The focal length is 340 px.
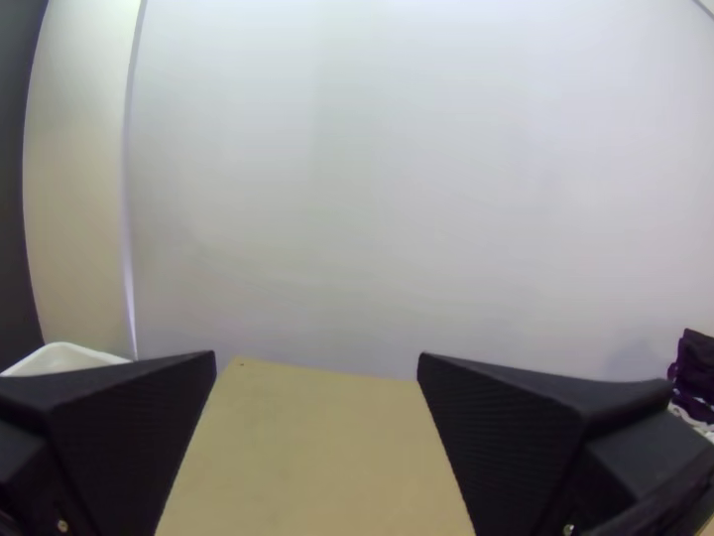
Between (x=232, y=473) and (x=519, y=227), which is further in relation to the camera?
(x=519, y=227)

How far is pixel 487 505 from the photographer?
2.58 inches

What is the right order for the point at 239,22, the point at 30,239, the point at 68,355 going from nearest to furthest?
1. the point at 68,355
2. the point at 239,22
3. the point at 30,239

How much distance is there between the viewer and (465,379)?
0.08 meters

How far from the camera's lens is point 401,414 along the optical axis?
0.51 meters

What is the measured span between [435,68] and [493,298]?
1.580 ft

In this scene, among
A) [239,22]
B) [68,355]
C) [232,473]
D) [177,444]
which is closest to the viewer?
[177,444]

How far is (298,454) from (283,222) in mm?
445

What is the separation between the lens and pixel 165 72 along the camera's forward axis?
607 millimetres

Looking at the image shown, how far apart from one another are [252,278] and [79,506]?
70.0cm

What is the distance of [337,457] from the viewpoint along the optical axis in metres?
0.40

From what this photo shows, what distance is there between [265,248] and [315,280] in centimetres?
12.5

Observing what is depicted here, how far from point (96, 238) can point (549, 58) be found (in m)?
1.19

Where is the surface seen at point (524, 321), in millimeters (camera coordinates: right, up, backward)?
(377, -115, -696)

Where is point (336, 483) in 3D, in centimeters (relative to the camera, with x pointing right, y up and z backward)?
(-1.7, -26.1, -35.5)

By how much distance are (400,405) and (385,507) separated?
0.703 feet

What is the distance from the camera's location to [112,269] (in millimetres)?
733

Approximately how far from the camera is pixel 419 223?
2.172 feet

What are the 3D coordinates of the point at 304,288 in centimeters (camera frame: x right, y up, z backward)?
(-10.8, -4.2, -70.8)

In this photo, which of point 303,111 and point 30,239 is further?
point 30,239

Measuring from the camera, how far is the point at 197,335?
754 mm

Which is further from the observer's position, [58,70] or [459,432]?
[58,70]

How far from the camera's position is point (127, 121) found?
2.095 feet
